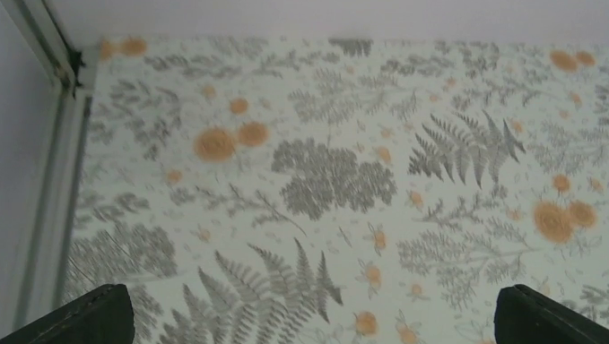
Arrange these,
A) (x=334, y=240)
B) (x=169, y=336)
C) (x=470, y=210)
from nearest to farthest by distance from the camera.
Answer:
(x=169, y=336)
(x=334, y=240)
(x=470, y=210)

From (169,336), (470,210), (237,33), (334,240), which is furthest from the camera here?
(237,33)

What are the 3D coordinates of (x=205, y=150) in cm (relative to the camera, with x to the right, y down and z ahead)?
(-9.9, -2.1, 38.9)

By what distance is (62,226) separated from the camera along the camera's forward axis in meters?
0.35

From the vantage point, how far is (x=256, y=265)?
13.54 inches

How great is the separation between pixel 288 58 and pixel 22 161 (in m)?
0.30

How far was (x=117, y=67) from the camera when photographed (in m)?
0.42

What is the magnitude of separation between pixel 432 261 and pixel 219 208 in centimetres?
20.8

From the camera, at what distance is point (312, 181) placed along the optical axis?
0.39 m

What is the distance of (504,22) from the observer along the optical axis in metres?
0.50

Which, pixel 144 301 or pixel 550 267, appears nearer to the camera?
pixel 144 301

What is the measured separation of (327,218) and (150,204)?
0.17 m

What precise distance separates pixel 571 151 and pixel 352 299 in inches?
13.10

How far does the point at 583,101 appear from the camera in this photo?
50.4cm

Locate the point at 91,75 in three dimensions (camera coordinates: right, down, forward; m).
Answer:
(-0.233, -0.105, 0.422)

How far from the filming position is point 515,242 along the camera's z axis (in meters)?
0.39

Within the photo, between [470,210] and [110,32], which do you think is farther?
[110,32]

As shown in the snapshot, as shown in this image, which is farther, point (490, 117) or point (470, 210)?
point (490, 117)

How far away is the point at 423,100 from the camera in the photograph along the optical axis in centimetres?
46.3

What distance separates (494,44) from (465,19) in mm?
74

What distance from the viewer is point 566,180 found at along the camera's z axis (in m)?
0.44

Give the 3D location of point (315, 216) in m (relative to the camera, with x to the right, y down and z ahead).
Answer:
(0.010, 0.042, 0.374)

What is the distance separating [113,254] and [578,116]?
55.7 centimetres
